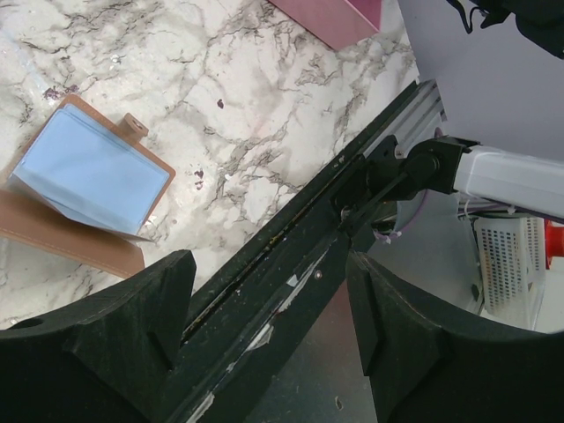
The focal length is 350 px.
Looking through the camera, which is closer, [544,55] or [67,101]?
[67,101]

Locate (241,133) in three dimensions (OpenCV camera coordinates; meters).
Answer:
(-0.049, -0.091, 0.381)

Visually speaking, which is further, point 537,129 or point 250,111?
point 537,129

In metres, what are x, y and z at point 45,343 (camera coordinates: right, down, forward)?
(-0.040, 0.021, 0.057)

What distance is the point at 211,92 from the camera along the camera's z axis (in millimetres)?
355

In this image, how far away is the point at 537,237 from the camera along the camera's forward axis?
832 mm

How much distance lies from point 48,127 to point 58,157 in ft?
0.072

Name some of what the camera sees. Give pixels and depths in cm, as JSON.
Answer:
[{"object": "black rail", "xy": [291, 256], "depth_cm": 43.5}]

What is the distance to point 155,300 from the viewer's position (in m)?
0.105

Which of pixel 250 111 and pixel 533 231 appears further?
pixel 533 231

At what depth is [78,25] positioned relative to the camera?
273mm

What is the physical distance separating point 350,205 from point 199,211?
240 mm

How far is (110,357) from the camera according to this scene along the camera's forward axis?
78 millimetres

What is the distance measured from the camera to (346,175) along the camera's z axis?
504 millimetres

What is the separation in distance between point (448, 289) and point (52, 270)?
2.404ft

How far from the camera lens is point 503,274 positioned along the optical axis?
2.715 ft

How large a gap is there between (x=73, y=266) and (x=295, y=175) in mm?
263

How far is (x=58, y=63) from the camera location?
264mm
